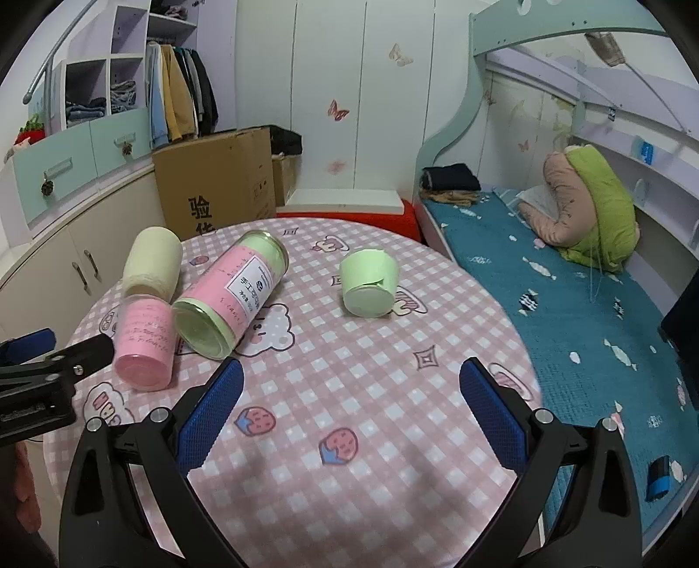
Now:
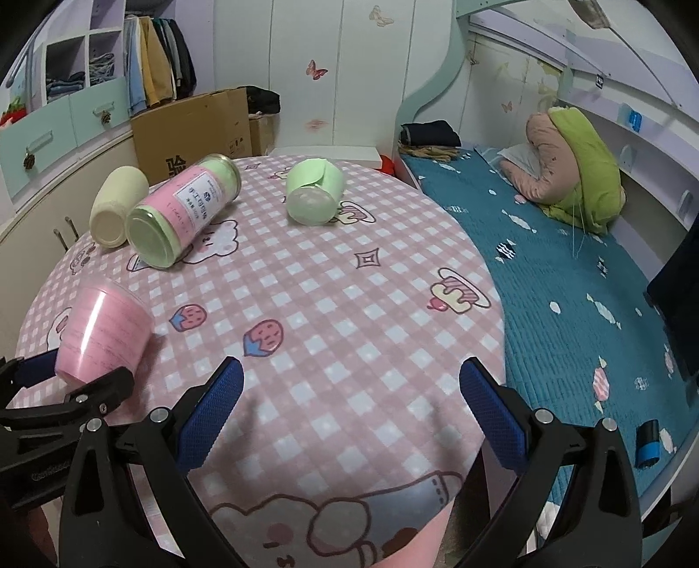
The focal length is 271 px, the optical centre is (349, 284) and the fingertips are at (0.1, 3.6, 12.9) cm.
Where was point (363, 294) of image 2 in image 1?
[425, 398]
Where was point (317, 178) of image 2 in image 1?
[379, 278]
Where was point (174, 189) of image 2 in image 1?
[224, 279]
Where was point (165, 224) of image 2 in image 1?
[220, 321]
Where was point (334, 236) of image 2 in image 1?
[391, 331]
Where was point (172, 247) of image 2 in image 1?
[227, 342]
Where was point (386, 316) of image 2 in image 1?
[448, 420]
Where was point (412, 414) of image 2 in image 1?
[471, 504]
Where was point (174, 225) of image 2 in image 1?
[230, 322]
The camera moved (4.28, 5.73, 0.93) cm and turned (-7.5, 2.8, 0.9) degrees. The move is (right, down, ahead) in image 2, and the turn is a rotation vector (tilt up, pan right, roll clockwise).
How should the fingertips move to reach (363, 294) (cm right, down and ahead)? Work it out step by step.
Same point in image 1: (425, 398)
Lens distortion: too large to triangulate
Depth by eye ≈ 20.3 cm
Right of the camera = (x - centre x) * depth / focal length = (363 - 349) * 20.3 / 271 = 1.0 cm
Down from the camera = (y - centre y) * depth / focal length = (294 - 284) * 20.3 / 271 = 0.7 cm
Offset = (right, down, depth) - fingertips = (1.0, 0.7, 20.3) - (0.1, 3.6, 12.9) = (0.9, -2.9, 7.4) cm
Between the fingers? no
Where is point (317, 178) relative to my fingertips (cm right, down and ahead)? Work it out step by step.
Same point in image 1: (379, 278)
Lens distortion: too large to triangulate
Depth by eye ≈ 23.0 cm
Right of the camera ≈ -2.9 cm
Down from the camera ≈ -9.5 cm
Offset = (right, down, depth) - fingertips = (-2.9, -9.5, 23.0) - (0.1, 3.6, 12.9) = (-3.0, -13.1, 10.1) cm
Between the fingers? no
